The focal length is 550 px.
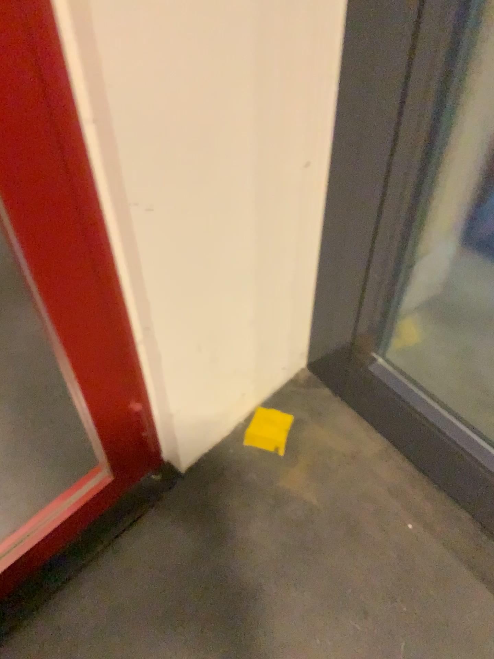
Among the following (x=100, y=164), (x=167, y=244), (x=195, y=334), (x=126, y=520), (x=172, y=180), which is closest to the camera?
(x=100, y=164)

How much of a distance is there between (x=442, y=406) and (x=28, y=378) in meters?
1.16

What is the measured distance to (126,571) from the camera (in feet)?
3.99

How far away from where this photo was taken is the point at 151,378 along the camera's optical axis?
1124mm

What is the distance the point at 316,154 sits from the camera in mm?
1071

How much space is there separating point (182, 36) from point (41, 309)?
462 mm

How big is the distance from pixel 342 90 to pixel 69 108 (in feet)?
1.63

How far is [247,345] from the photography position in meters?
1.28

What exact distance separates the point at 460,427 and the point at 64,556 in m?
0.94

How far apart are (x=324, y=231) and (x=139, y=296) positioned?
0.48 metres

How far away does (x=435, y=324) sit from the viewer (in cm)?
171

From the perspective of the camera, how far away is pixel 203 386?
1.24 m

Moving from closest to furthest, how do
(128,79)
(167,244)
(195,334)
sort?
1. (128,79)
2. (167,244)
3. (195,334)

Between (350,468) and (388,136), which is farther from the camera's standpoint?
(350,468)

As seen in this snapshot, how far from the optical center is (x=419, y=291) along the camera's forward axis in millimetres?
1729

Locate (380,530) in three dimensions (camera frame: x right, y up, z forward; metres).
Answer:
(0.31, -0.48, 1.27)

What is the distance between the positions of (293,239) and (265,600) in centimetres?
77

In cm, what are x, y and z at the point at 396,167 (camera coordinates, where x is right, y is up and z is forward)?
(26, 27, 97)

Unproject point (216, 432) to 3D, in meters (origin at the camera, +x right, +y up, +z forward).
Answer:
(-0.08, -0.28, 1.41)

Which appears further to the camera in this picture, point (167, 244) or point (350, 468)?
point (350, 468)

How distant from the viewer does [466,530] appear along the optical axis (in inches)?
50.2

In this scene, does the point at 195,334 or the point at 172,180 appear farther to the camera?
the point at 195,334

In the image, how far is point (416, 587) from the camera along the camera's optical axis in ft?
3.90
